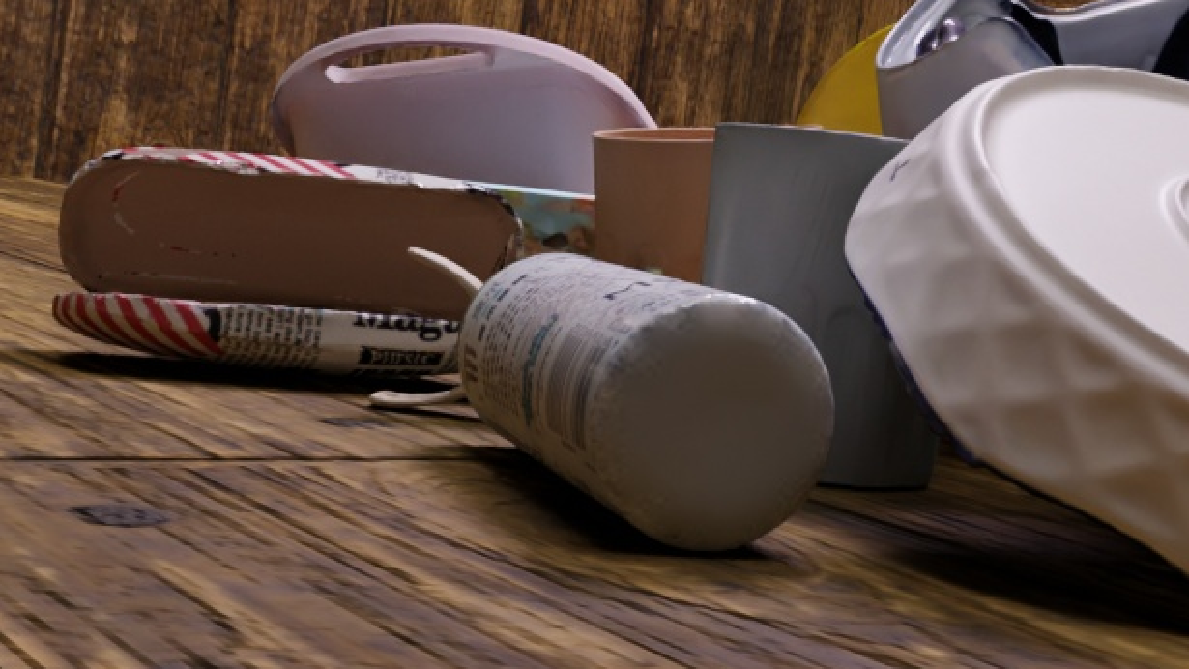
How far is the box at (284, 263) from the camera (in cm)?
61.4
